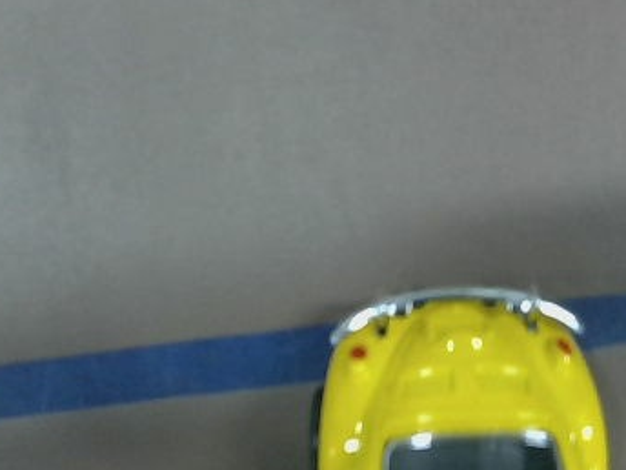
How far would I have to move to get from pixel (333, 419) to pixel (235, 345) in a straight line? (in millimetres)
38 millimetres
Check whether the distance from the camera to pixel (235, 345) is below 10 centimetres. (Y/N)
N
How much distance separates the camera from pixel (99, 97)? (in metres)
0.174 metres
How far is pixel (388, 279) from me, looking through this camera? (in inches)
6.8 inches
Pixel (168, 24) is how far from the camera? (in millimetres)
173 millimetres
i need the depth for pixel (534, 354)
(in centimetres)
14.0 centimetres
